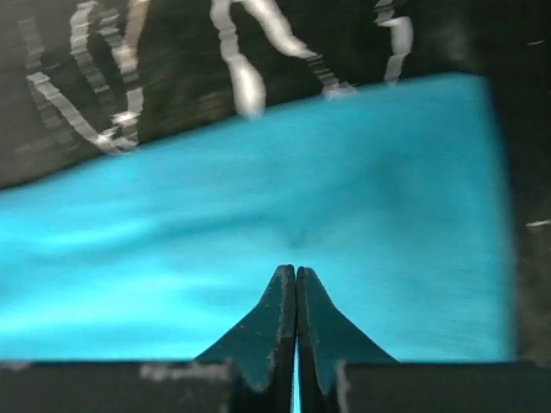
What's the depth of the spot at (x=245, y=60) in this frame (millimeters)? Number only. 147
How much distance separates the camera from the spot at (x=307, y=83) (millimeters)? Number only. 146
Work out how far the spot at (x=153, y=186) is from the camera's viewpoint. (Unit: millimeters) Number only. 153
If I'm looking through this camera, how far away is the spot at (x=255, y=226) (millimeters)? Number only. 148
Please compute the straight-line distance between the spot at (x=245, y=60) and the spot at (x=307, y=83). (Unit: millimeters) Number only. 20
